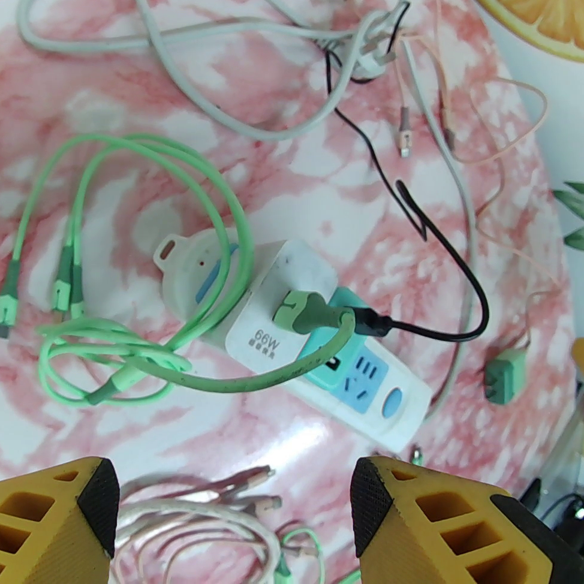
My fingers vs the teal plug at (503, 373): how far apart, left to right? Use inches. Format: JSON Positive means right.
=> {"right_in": 10.0}
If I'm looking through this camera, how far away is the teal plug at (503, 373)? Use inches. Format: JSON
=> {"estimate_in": 11.4}
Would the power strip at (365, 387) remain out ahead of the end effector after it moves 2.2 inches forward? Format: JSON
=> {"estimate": true}
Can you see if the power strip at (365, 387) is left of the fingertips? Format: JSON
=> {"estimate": false}
